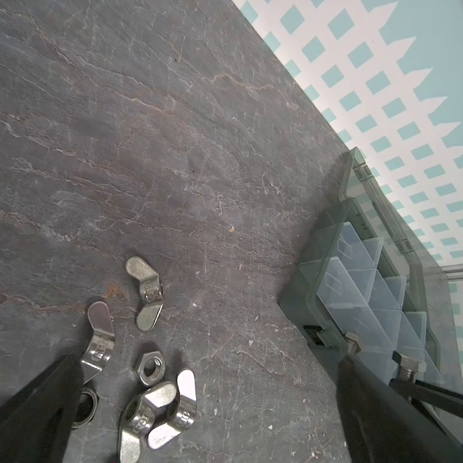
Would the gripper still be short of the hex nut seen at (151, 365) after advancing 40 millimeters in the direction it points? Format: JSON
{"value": true}
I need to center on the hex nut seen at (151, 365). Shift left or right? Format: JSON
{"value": "left"}
